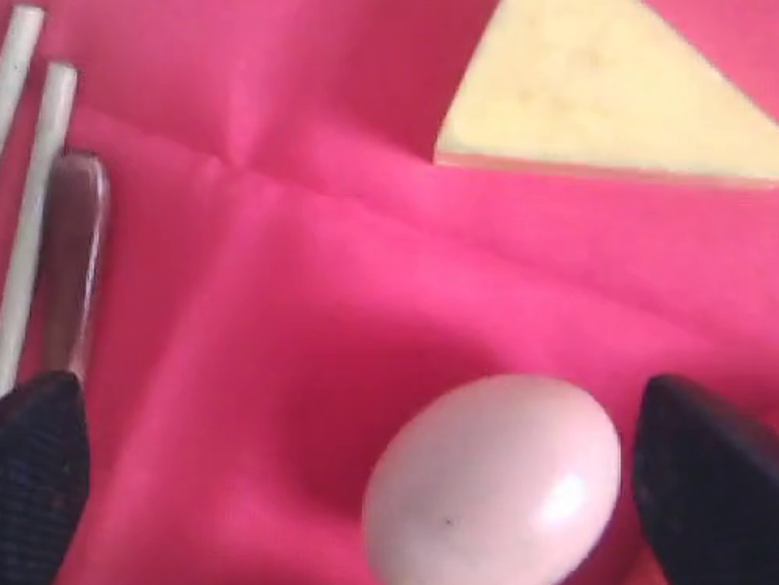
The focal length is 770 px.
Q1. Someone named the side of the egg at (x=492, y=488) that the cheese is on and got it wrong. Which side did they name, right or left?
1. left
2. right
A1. 1

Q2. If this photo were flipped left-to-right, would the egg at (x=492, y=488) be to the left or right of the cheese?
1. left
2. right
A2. 2

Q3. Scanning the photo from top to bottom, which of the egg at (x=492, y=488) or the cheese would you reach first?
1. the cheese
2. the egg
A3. 1

